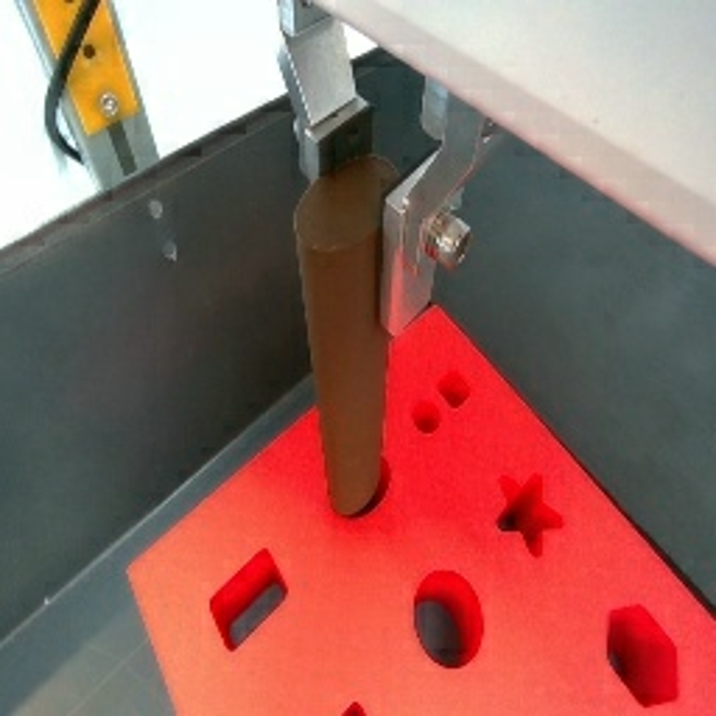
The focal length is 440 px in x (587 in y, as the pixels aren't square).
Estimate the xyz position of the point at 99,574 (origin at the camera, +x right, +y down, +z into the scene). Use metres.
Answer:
(-0.157, 0.102, 0.271)

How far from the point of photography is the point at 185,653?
0.684 feet

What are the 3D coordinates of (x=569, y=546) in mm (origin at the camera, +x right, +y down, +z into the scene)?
(120, 77, 236)

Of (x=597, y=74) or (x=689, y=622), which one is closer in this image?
(x=597, y=74)

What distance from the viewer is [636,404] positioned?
28.8 cm

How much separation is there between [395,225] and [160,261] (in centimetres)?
17.2

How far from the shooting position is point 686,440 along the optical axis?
272 mm

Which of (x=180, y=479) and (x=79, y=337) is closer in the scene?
(x=79, y=337)

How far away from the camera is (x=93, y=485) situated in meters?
0.259

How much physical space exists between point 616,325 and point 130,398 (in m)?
0.315

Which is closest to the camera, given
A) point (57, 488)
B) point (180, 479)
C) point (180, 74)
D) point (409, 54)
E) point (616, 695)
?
point (409, 54)

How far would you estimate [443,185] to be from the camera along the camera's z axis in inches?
4.49

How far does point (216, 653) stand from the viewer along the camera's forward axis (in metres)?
0.209

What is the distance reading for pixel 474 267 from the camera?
35.1cm

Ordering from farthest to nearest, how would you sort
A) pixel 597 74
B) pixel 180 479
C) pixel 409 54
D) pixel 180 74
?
pixel 180 74 → pixel 180 479 → pixel 409 54 → pixel 597 74

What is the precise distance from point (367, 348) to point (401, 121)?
0.199 m

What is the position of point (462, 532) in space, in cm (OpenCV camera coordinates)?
(6.2, 7.2, 23.9)

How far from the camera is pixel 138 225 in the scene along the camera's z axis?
0.228 metres

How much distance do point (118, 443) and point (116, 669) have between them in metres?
0.097

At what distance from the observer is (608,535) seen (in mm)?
239

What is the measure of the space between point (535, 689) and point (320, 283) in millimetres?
182

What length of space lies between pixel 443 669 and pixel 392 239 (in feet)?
0.545

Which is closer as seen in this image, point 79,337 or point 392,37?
point 392,37
